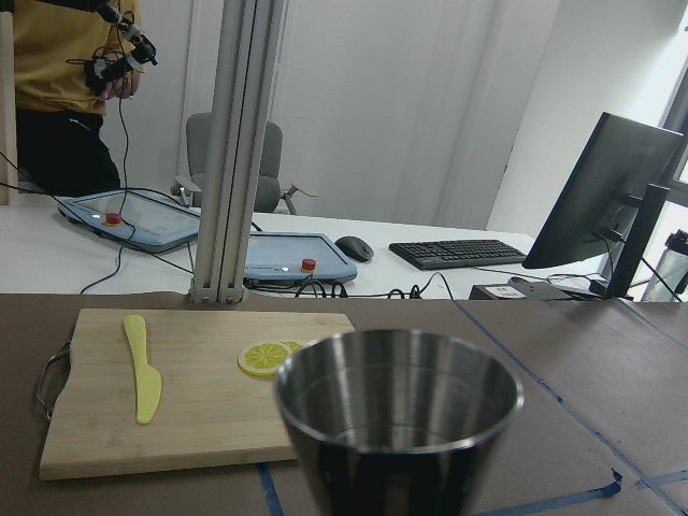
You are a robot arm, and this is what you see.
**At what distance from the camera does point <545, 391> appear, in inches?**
25.5

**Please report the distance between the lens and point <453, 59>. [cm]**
266.5

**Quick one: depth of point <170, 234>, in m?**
1.051

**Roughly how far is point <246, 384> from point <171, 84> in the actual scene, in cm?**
211.6

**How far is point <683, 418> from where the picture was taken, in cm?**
65.7

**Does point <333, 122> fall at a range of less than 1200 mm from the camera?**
no

